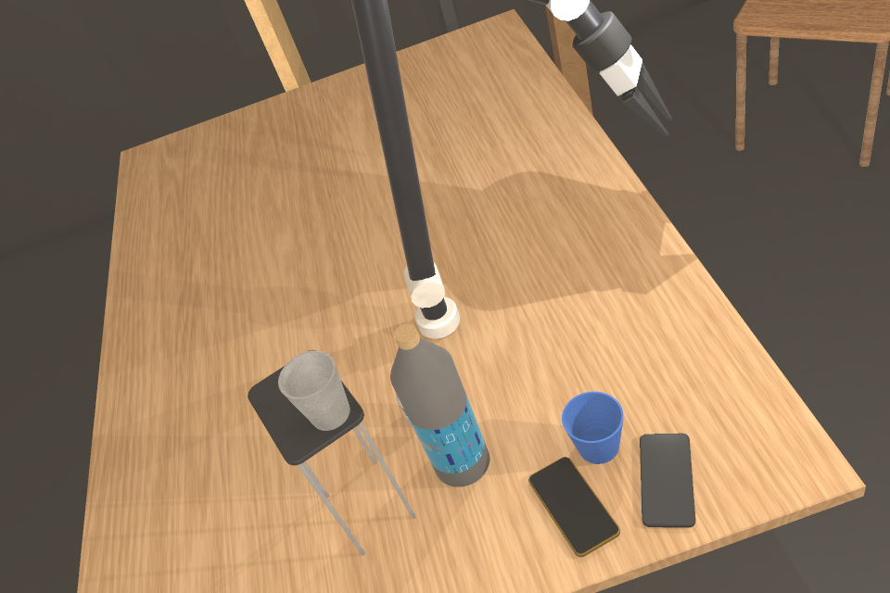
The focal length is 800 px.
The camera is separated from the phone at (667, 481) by 44.1 in.
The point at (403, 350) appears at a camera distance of 40.2 in.
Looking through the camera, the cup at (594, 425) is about 47.5 in away.
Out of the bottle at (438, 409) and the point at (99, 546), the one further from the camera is the point at (99, 546).
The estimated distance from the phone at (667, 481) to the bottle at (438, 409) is 13.4 in.
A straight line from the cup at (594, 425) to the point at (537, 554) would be 8.4 in long.
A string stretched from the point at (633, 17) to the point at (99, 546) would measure 113.8 in.
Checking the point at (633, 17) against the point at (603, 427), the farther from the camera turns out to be the point at (633, 17).
